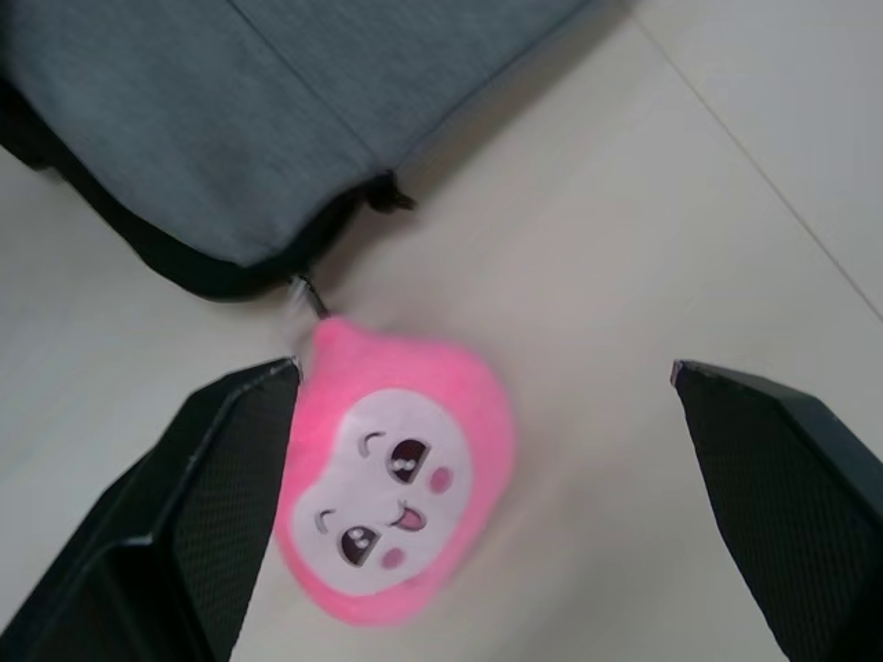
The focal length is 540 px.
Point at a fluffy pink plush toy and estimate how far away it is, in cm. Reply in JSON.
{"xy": [400, 461], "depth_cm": 17.1}
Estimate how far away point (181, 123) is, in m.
0.182
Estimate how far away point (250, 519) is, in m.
0.076
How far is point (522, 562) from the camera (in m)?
0.190
